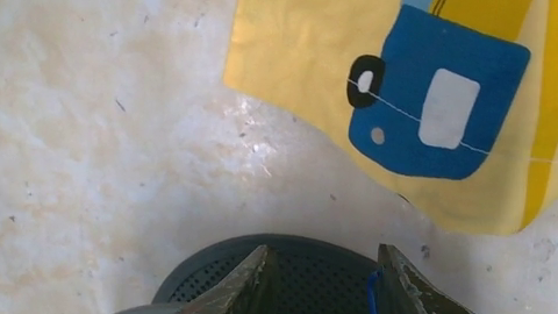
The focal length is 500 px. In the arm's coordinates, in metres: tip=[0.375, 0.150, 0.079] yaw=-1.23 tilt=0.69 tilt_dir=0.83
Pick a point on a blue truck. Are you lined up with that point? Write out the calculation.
Blue truck: at (498, 42)
Where the gripper would land if lowered vertically: (384, 196)
Error right in the picture ≈ 0.043 m
Error up in the picture ≈ 0.061 m
Picture right, in the arm's axes = (cos(yaw), sin(yaw)) = (cos(-1.23), sin(-1.23)) = (0.334, -0.942)
Picture up, in the arm's axes = (-sin(yaw), cos(yaw)) = (0.942, 0.334)
Move = error right × picture right + error up × picture up = 0.043 × (0.334, -0.942) + 0.061 × (0.942, 0.334) = (0.072, -0.020) m
New position = tip + move = (0.375, 0.150) + (0.072, -0.020) = (0.447, 0.130) m
Length of the move = √(0.072² + (-0.020)²) = 0.075 m
Lined up (within 0.02 m)? 0.075 ≥ 0.02, so no
